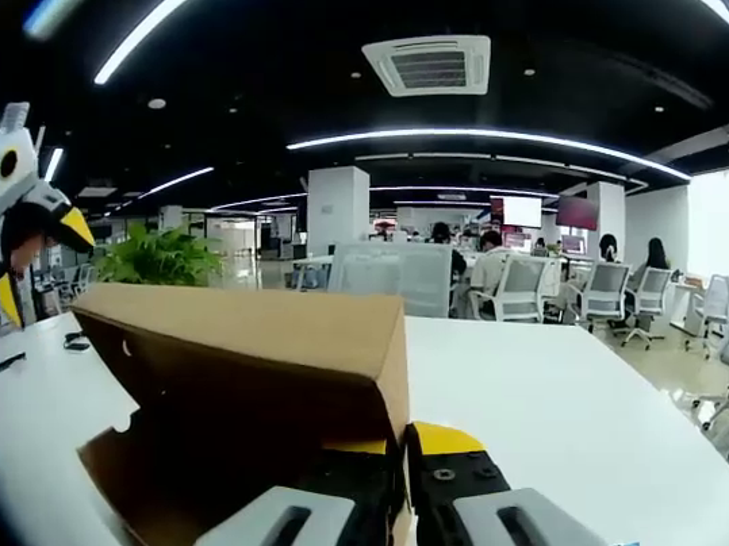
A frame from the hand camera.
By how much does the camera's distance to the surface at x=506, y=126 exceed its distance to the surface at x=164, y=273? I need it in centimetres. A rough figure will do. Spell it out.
Two hundred forty-nine centimetres
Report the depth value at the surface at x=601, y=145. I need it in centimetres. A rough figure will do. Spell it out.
Two hundred seventy-one centimetres
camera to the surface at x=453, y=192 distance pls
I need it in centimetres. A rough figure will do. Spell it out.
Four hundred ninety-four centimetres
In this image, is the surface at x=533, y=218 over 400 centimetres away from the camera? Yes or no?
No
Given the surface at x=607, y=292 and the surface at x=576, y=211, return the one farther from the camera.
The surface at x=576, y=211
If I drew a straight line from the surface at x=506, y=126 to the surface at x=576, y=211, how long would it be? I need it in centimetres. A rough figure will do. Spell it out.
One hundred forty-five centimetres
